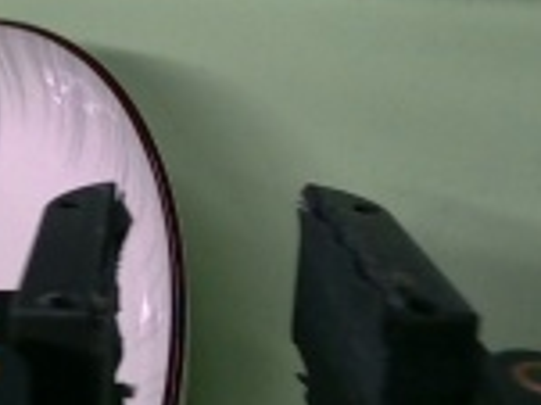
Work out which of the surface at x=91, y=44 and the tray at x=539, y=84 is closer to the camera.
The tray at x=539, y=84.
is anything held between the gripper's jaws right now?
No, the jaws are open with nothing between them.
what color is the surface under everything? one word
Green
Let me know the depth of the surface at x=395, y=202. Measure in m.
0.155 m.
Work out how far the surface at x=59, y=320 is from the camera's viewpoint. Measure in m.
0.073 m.
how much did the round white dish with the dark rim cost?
Can't tell its price from the photo.
what is distance of the surface at x=44, y=306 to the camera
Measure in m.
0.075 m.
